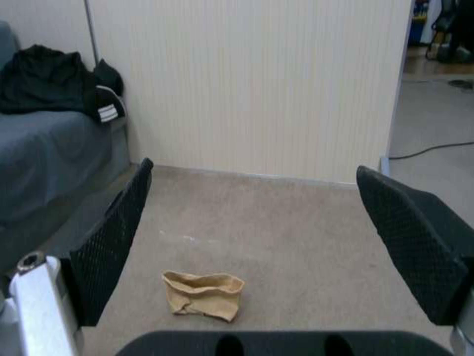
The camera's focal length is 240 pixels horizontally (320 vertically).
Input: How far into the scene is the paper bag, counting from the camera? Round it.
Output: about 59 cm
